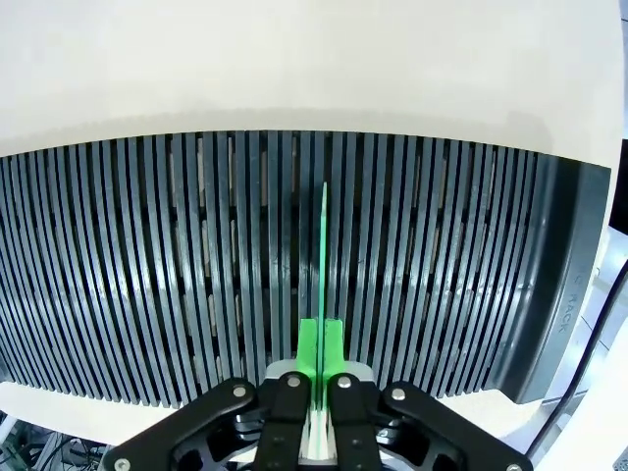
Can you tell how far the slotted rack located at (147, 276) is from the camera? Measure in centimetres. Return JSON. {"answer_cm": 18.2}
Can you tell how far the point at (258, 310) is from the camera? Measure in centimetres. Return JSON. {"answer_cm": 19.5}
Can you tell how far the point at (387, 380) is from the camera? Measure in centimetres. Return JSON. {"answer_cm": 22.0}
